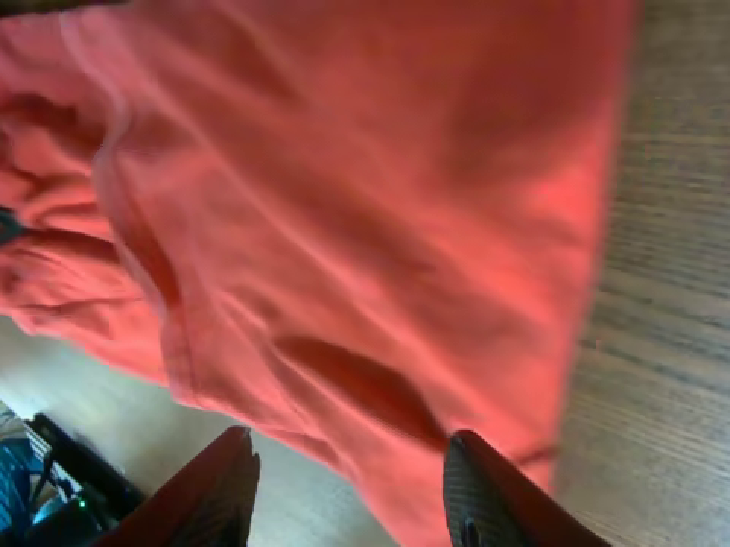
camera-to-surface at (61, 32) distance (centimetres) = 25.1
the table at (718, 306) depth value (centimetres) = 13.5
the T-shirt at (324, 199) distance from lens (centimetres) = 19.2
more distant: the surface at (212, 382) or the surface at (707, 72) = surface at (212, 382)
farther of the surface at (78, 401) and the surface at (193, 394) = surface at (78, 401)
